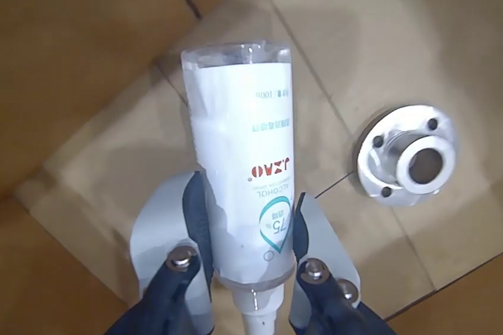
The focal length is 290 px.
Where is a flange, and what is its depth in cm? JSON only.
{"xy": [405, 155], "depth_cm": 14.0}
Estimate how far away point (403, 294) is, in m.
0.191
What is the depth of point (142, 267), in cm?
9.2
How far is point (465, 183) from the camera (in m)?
0.167
